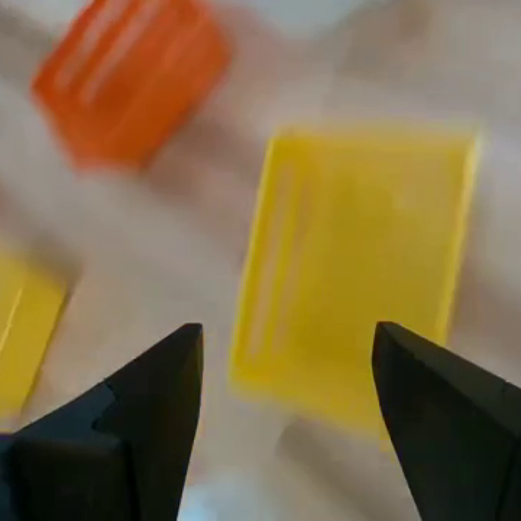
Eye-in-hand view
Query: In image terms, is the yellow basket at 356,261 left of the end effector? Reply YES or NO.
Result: NO
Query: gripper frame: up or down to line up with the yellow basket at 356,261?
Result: down
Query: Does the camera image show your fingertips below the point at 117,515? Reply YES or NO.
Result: NO
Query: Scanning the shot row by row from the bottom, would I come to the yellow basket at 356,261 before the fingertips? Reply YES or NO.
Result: NO
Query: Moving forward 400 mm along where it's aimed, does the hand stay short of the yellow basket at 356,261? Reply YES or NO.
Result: NO
